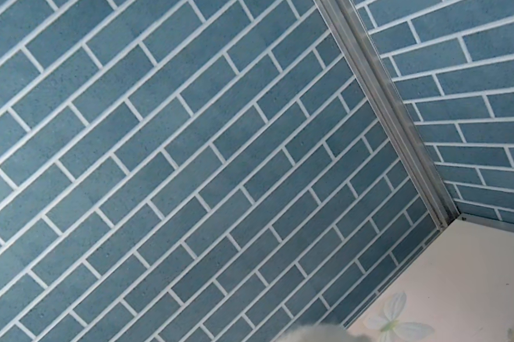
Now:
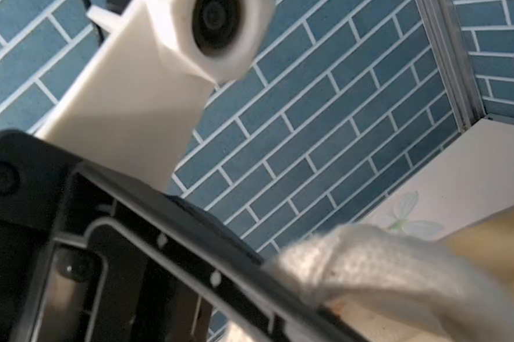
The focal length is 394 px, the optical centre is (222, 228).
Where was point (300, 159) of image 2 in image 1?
[290, 266]
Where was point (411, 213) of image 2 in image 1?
[401, 315]
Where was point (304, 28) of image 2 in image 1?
[283, 153]
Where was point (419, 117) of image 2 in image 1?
[399, 220]
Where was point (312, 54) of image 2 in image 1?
[293, 173]
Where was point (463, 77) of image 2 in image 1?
[432, 183]
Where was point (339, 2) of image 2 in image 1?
[312, 130]
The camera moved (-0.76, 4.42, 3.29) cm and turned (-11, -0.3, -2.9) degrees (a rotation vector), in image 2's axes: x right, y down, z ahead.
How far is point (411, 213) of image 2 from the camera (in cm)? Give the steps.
In image 1: (401, 315)
Lens distortion: small, but non-square pixels can throw off triangulation
Depth by eye ≈ 62.0 cm
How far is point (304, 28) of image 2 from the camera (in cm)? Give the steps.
In image 1: (283, 153)
Lens distortion: small, but non-square pixels can throw off triangulation
Depth by eye ≈ 58.4 cm
